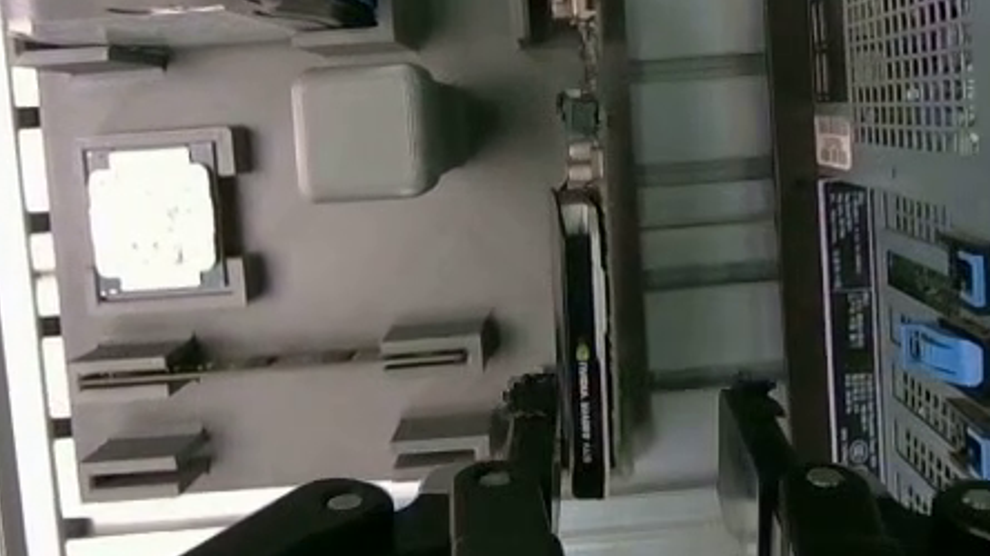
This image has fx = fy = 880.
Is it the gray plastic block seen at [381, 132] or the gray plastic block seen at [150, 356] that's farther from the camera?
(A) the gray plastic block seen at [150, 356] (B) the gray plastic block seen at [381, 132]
(A) the gray plastic block seen at [150, 356]
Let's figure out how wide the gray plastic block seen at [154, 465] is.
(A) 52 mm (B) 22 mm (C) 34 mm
(B) 22 mm
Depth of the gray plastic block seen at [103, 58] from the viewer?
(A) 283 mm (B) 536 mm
(A) 283 mm
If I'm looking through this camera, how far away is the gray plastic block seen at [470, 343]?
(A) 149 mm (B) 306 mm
(B) 306 mm
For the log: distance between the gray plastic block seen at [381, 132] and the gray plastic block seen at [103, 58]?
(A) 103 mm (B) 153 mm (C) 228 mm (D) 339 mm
(B) 153 mm
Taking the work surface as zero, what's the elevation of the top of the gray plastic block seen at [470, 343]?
32 mm
